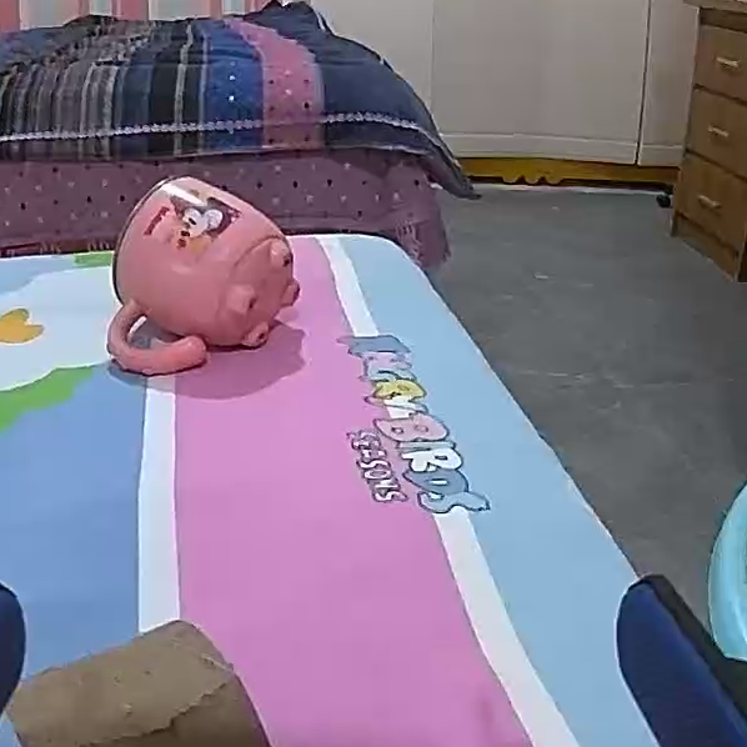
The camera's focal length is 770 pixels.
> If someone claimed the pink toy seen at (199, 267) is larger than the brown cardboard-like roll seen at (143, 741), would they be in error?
no
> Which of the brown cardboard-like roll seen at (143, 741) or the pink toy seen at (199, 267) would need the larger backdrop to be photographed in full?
the pink toy
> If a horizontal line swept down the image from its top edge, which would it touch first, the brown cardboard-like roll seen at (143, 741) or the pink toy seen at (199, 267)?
the pink toy
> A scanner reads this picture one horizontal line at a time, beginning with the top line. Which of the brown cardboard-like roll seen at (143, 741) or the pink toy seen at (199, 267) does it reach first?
the pink toy
